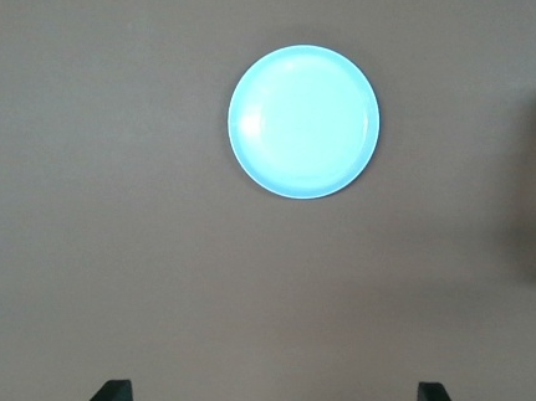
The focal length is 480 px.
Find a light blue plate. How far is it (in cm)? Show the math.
Location: (305, 107)
Edge pixels: (304, 46), (304, 198)
Size in pixels = 198 - 46 = 152 px
Real size ≈ 18.4 cm
Depth = focal length · real size / size in pixels = 480 · 18.4 / 152 = 58.1 cm
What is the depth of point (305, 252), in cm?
63.0
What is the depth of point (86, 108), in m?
0.607
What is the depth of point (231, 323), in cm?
64.3
